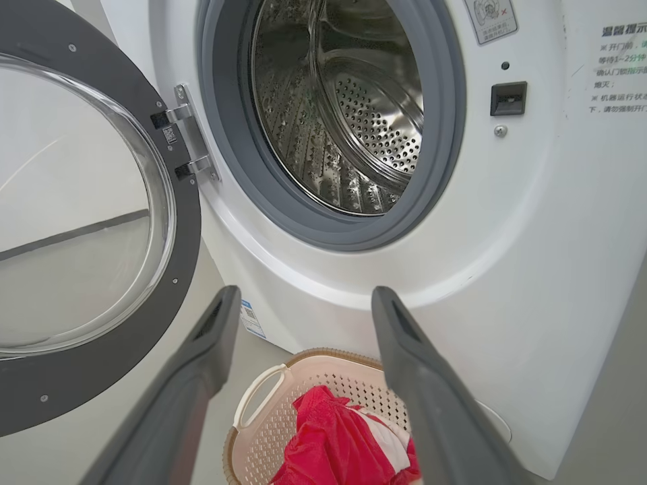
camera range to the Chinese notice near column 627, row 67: 17 cm.
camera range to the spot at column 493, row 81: 22 cm.
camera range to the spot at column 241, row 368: 64 cm.
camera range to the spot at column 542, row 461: 37 cm.
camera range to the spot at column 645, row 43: 16 cm.
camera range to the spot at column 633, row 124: 18 cm.
